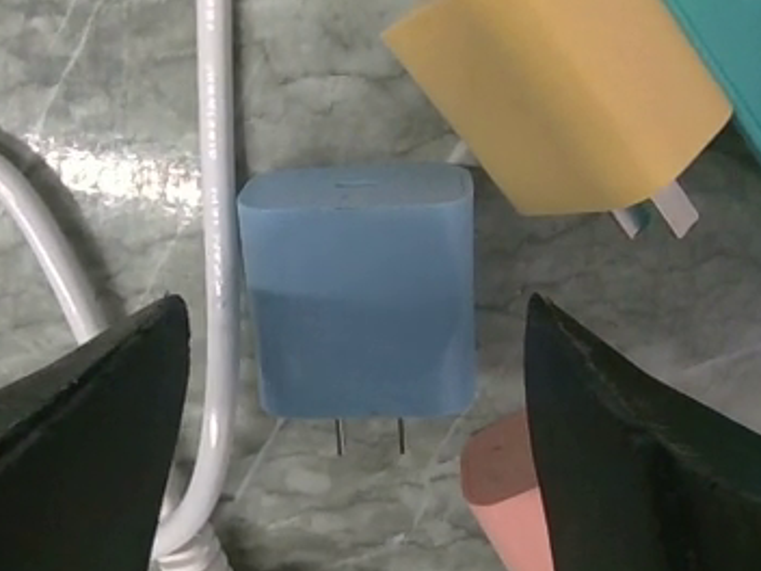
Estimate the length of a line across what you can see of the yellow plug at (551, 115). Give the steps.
True span ≈ 4.0 cm
Opposite edges: (486, 167), (673, 21)
Span in pixels = √((673 − 486)² + (167 − 21)²) = 237 px
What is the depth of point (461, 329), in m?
0.15
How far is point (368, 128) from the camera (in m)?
0.17
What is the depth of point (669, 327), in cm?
17.9
